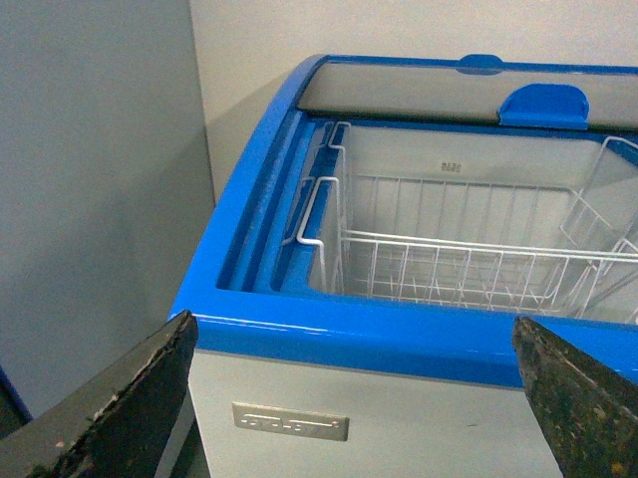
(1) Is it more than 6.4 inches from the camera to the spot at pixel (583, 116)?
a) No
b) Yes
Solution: b
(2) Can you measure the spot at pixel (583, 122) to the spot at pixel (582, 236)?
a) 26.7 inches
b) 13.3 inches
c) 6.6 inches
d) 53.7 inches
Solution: b
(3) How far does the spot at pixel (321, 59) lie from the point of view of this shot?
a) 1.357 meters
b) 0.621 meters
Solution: b
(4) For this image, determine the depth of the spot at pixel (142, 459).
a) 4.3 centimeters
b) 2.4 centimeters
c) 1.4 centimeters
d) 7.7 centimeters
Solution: d
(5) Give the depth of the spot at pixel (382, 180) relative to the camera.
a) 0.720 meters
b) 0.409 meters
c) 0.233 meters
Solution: a
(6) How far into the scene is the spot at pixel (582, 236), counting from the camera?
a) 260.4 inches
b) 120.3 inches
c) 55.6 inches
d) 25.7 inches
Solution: d
